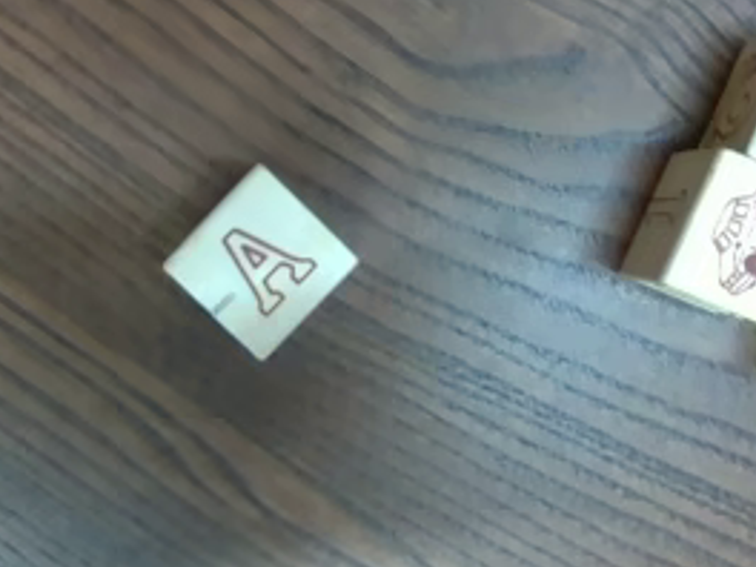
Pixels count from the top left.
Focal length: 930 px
(1) How wide does the hand have to open to take the X-marked cube at (259, 264), in cm? Leave out the unit.
Solution: 3
(2) Camera-to-X-marked cube at (259, 264) range, in cm? Leave out the unit.
Solution: 19
